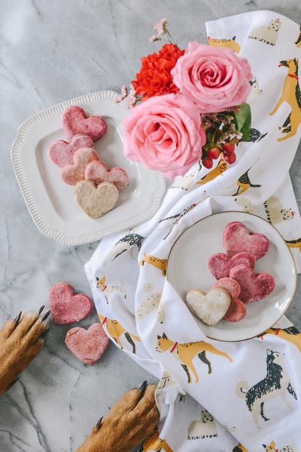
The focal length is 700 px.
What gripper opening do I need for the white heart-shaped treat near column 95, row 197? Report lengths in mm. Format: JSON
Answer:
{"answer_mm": 57}
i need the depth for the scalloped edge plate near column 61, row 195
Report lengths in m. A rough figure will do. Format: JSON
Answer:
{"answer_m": 0.96}
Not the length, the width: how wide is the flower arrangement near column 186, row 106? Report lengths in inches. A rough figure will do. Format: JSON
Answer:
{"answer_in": 6}
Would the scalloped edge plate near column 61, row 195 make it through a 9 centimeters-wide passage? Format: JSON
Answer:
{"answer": false}
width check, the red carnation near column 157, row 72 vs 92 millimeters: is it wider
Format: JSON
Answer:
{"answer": false}
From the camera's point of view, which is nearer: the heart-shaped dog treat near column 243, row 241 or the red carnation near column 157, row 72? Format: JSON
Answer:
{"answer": "red carnation"}
